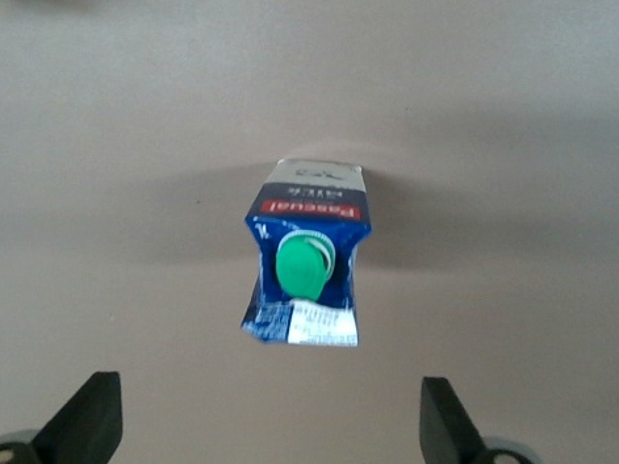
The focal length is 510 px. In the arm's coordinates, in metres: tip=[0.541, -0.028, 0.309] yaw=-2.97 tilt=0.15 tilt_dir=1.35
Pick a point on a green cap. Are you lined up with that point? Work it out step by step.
Green cap: pixel (306, 251)
Spot straight below the gripper: (295, 285)
Error right in the picture ≈ 0.006 m
Error up in the picture ≈ 0.019 m
Picture right, in the arm's axes = (cos(yaw), sin(yaw)) = (cos(-2.97), sin(-2.97)) = (-0.985, -0.171)
Picture up, in the arm's axes = (-sin(yaw), cos(yaw)) = (0.171, -0.985)
Move = error right * picture right + error up * picture up = 0.006 * (-0.985, -0.171) + 0.019 * (0.171, -0.985) = (-0.003, -0.020) m
New position = tip + move = (0.541, -0.028) + (-0.003, -0.020) = (0.538, -0.048) m
Distance to move = sqrt((-0.003)^2 + (-0.020)^2) = 0.02022 m
Lined up (within 0.02 m)? 0.02022 >= 0.02, so no
